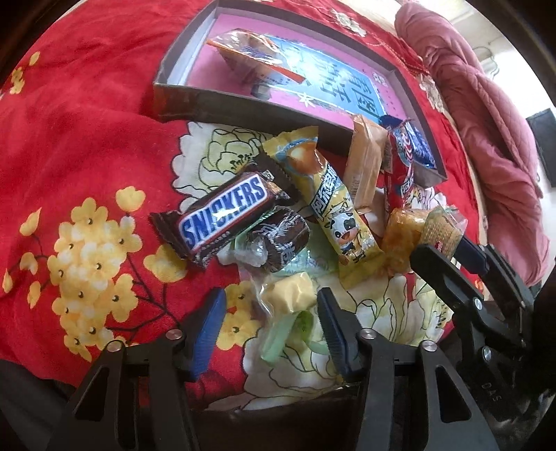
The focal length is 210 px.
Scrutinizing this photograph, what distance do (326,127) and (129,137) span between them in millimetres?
128

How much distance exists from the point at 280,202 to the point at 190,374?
0.10m

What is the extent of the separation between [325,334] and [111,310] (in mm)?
109

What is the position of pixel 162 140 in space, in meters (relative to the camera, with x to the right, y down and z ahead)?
(-0.067, -0.058, 0.106)

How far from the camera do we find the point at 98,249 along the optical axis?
8.4 centimetres

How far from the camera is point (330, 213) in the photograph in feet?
0.43

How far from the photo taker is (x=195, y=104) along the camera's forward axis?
0.348 ft

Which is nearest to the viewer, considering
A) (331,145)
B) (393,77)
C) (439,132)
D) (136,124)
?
(136,124)

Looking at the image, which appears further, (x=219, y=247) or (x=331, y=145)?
(x=331, y=145)

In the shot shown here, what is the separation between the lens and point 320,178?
0.423 feet

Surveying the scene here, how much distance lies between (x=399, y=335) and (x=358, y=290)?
70mm

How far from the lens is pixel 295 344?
0.389 ft

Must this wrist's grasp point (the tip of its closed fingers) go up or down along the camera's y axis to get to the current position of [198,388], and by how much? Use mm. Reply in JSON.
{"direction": "down", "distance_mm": 48}

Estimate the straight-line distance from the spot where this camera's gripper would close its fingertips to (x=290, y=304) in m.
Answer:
0.02

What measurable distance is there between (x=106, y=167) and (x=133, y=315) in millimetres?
83

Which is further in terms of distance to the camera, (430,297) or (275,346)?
(430,297)

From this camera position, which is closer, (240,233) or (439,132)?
(240,233)

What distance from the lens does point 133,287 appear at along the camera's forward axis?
3.50 inches

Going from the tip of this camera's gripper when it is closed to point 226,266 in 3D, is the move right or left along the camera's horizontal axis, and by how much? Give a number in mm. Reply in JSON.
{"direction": "left", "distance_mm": 26}

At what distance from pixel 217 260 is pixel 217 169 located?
55 millimetres

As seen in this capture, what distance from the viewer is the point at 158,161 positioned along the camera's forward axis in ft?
0.35

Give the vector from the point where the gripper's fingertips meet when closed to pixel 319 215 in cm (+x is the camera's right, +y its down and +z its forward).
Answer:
(2.9, -4.9, 0.4)

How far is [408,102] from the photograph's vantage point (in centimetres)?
23.1

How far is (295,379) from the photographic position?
0.384 ft

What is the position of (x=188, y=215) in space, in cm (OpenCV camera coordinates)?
(-4.3, -1.1, 10.2)

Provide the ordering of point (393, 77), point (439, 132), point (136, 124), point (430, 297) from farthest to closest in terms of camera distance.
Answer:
1. point (439, 132)
2. point (393, 77)
3. point (430, 297)
4. point (136, 124)

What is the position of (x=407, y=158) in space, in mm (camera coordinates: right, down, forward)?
(98, -58, 126)
